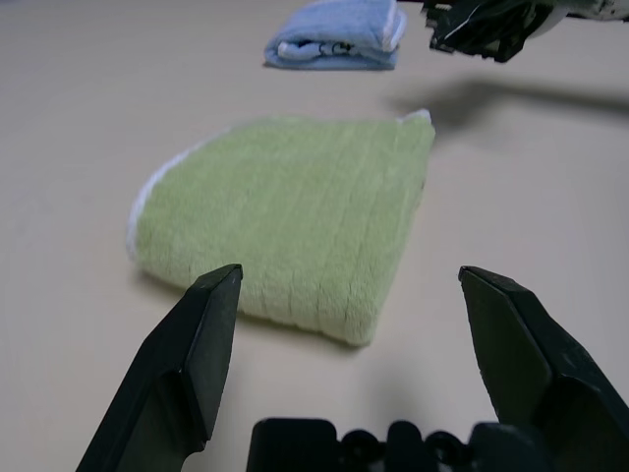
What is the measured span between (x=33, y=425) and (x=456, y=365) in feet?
0.65

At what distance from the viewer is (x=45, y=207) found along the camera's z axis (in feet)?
0.95

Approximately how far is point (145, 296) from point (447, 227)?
196 millimetres

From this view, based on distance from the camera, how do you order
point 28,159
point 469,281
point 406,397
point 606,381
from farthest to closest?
point 28,159
point 406,397
point 469,281
point 606,381

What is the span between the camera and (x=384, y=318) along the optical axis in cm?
21.3

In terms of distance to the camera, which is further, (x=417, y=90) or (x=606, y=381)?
(x=417, y=90)

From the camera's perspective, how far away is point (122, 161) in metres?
0.33

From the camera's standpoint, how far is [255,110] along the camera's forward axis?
0.40 metres

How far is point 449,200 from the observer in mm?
286

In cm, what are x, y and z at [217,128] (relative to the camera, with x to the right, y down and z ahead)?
(-9.3, -10.8, 37.2)

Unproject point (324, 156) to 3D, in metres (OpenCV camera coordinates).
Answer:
(0.007, -0.056, 0.258)

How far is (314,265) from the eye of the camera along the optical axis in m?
0.19

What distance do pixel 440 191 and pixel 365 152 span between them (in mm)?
73

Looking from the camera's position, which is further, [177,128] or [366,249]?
[177,128]

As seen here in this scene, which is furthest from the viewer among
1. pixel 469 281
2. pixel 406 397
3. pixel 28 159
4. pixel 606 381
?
pixel 28 159

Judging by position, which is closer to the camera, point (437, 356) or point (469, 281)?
point (469, 281)

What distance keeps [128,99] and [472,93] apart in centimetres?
37.5

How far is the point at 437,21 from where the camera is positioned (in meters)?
0.29

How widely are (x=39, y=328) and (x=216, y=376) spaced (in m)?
0.17

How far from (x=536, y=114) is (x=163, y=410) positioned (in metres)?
0.42

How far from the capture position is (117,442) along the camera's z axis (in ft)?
0.20

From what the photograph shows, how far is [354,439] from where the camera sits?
0.209ft

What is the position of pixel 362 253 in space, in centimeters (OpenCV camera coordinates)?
(2.4, 0.6, 19.6)
